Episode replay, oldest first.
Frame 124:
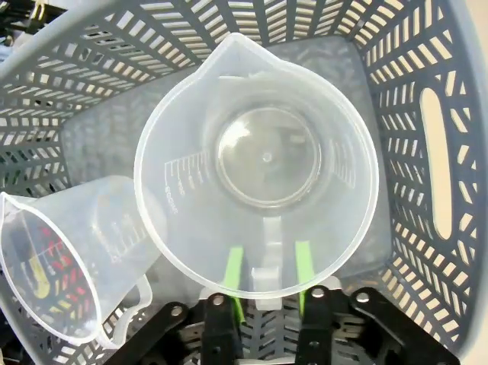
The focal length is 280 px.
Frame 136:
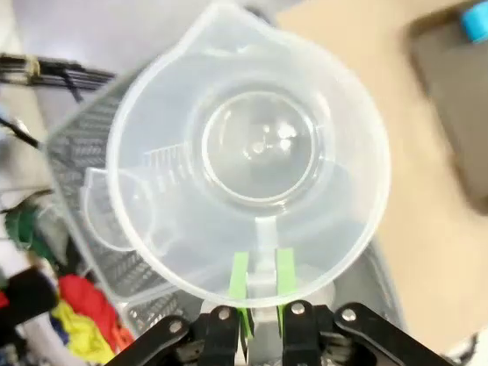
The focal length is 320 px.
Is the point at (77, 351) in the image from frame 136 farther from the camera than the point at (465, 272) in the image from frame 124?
Yes
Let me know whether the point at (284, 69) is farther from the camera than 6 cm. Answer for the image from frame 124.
Yes
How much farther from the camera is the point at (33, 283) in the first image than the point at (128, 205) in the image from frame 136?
4.0 cm
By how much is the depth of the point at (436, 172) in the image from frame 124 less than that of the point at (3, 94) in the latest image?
139.5 cm
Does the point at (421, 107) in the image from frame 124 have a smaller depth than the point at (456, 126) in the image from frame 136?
Yes
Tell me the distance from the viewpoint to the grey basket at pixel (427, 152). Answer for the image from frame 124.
13.3 cm
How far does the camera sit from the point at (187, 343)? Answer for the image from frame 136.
9.6 cm
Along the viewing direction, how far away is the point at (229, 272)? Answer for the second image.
12.7 cm
